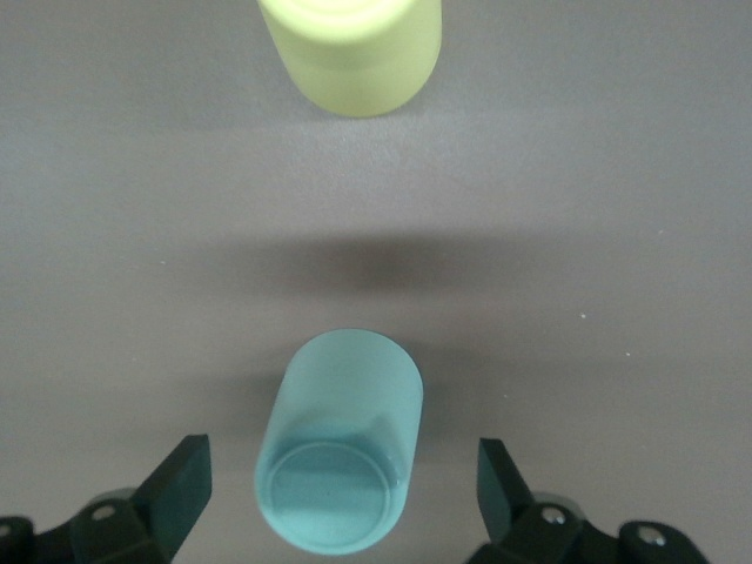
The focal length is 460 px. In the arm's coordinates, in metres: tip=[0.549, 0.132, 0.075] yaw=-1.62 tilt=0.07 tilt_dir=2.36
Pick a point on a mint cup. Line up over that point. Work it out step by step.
Mint cup: pixel (341, 458)
Where the gripper would land: (349, 449)
Offset right in the image: about -0.002 m
Offset up in the image: about -0.001 m
Image right, in the arm's axes = (cos(yaw), sin(yaw)) = (cos(-1.62), sin(-1.62)) = (-0.049, -0.999)
Image up, in the arm's axes = (-sin(yaw), cos(yaw)) = (0.999, -0.049)
Move = offset right * image right + offset up * image up = -0.002 * (-0.049, -0.999) + (-0.001) * (0.999, -0.049) = (-0.001, 0.002) m
New position = tip + move = (0.549, 0.132) + (-0.001, 0.002) = (0.548, 0.134) m
Distance to move = sqrt((-0.001)^2 + 0.002^2) = 0.002 m
Lined up before moving (within 0.02 m)? 0.002 < 0.02, so yes
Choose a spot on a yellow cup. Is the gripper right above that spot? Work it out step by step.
Yellow cup: pixel (353, 53)
Where the gripper would land: (349, 449)
Offset right in the image: about 0.004 m
Offset up in the image: about 0.135 m
Image right, in the arm's axes = (cos(yaw), sin(yaw)) = (cos(-1.62), sin(-1.62)) = (-0.049, -0.999)
Image up, in the arm's axes = (-sin(yaw), cos(yaw)) = (0.999, -0.049)
Move = offset right * image right + offset up * image up = 0.004 * (-0.049, -0.999) + 0.135 * (0.999, -0.049) = (0.135, -0.011) m
New position = tip + move = (0.549, 0.132) + (0.135, -0.011) = (0.684, 0.121) m
Distance to move = sqrt(0.135^2 + (-0.011)^2) = 0.135 m
Lined up (within 0.02 m)? 0.135 >= 0.02, so no
